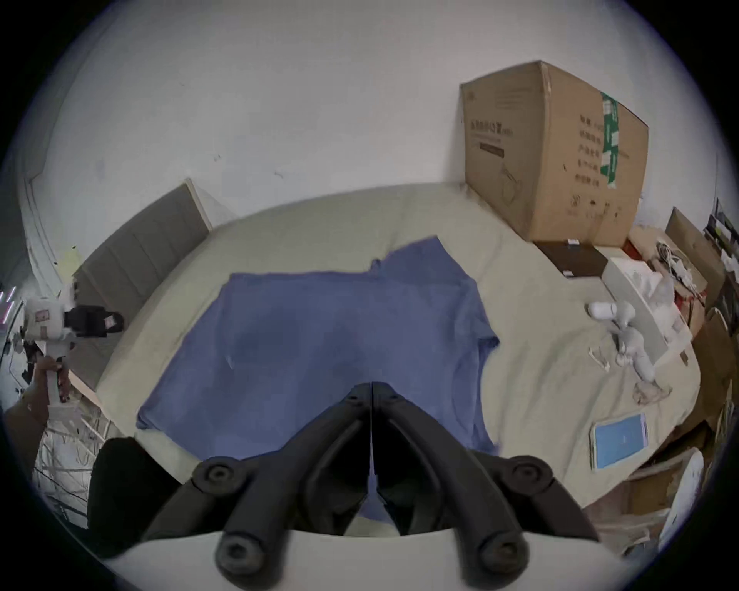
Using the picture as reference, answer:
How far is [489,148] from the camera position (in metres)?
0.604

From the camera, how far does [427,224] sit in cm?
62.4

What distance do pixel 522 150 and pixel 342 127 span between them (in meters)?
0.765

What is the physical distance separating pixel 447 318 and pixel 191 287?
2.684ft

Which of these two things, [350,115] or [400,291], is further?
[350,115]

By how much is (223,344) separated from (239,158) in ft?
3.368

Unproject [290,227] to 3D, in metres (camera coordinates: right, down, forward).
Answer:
(-0.308, -0.265, 0.785)

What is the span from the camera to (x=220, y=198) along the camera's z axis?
1019 mm

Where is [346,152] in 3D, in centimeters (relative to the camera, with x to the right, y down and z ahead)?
(-11.1, -68.2, 89.2)

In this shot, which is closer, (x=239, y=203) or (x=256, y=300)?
(x=256, y=300)

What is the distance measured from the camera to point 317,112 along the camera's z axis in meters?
0.747

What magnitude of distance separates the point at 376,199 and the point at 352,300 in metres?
0.597

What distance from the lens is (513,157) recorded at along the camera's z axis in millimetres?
476

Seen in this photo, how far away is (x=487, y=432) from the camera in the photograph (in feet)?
0.719

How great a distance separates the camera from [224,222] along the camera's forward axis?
3.708 feet

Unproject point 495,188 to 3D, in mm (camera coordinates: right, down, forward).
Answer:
(458, -391, 650)

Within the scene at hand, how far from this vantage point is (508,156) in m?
0.501

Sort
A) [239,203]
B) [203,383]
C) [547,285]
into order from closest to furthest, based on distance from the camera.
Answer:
[203,383], [547,285], [239,203]

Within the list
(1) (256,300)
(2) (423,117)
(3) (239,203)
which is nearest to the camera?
(1) (256,300)

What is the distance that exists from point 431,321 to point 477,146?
825 mm

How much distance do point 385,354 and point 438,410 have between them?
0.117 m

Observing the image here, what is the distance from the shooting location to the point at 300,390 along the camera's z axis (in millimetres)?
304

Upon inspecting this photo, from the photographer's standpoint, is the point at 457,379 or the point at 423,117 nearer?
the point at 457,379
